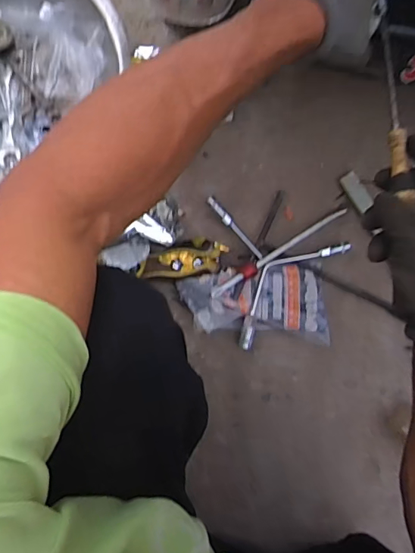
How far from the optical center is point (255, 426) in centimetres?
72.4

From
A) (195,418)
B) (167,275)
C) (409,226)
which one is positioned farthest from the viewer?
(167,275)

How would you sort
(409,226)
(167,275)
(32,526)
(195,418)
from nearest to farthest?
(32,526)
(409,226)
(195,418)
(167,275)

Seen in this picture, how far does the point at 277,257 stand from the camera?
715 millimetres

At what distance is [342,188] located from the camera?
0.730 metres

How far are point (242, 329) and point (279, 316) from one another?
62 millimetres

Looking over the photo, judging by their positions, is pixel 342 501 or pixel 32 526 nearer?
pixel 32 526

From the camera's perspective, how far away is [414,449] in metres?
0.414

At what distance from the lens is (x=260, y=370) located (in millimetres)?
714

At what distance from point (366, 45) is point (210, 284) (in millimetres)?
385

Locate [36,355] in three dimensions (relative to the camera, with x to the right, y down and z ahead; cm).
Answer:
(-7.9, 3.7, 20.6)

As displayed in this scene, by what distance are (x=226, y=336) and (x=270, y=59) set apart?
0.455 metres

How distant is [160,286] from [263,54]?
436mm

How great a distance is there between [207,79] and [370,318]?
0.538 metres

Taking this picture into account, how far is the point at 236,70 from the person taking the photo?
30.6cm

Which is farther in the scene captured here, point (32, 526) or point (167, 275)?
point (167, 275)

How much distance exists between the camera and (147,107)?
0.279 m

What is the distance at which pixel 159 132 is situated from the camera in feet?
0.938

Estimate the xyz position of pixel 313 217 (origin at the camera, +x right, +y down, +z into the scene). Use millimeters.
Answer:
(173, -97, 726)

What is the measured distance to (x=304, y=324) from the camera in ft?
2.252

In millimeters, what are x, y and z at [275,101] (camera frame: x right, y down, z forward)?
(112, -291, 738)

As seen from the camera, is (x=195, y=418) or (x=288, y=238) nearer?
(x=195, y=418)

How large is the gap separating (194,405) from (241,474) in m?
0.360
